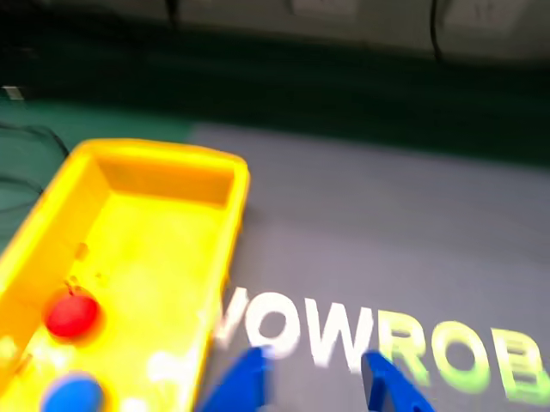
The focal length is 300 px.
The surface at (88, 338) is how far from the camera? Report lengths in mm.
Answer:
237 mm
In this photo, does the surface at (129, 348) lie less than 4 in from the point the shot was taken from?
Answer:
no
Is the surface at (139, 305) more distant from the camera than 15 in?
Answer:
no
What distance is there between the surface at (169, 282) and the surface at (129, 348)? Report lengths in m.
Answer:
0.057 m
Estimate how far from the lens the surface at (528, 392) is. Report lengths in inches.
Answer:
8.3 in
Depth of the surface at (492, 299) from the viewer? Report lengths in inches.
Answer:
10.0 in
